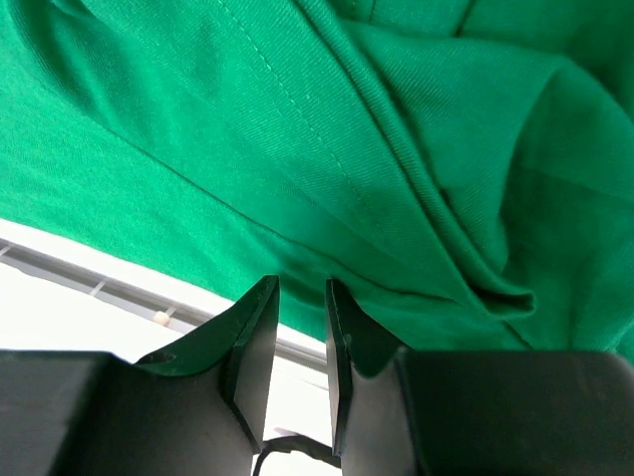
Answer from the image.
**Question:** nearer the camera? pixel (207, 343) or pixel (127, 115)
**Answer:** Pixel (207, 343).

**Question:** How much distance separates the camera from pixel (125, 270)?
**Answer:** 219 millimetres.

**Question:** How far does pixel (290, 14) lie from the point of view of this shot?
**Answer:** 80 millimetres.

**Question:** Give the depth of pixel (302, 312) relative to the camera.
**Answer:** 165 millimetres.

**Question:** So is pixel (484, 140) further from the camera than 40 millimetres, would you say? Yes or no?
**Answer:** Yes.

**Question:** How far does the camera sit from pixel (334, 236)?
**Answer:** 129 millimetres.

**Question:** Estimate how far pixel (207, 343) lies from pixel (125, 270) in the physical scene.
**Answer:** 158 millimetres.

